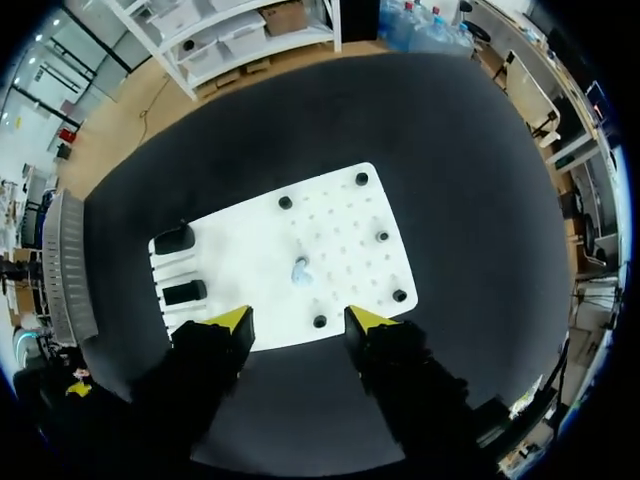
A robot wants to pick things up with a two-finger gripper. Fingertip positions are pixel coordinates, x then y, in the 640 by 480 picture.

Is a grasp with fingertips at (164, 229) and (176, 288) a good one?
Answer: No

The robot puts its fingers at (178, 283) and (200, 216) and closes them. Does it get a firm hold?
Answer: No

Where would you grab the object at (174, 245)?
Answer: [[175, 223], [182, 262]]

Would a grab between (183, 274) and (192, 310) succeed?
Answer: Yes

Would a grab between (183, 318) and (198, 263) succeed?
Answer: Yes

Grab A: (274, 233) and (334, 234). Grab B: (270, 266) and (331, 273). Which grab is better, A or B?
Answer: B

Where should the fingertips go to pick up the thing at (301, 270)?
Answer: [[283, 267], [315, 276]]

